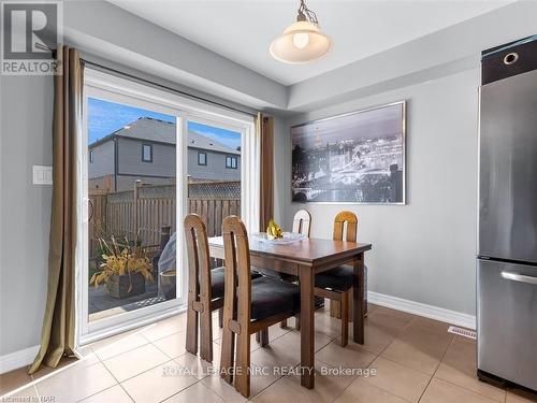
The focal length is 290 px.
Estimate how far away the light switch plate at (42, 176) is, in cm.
203.1
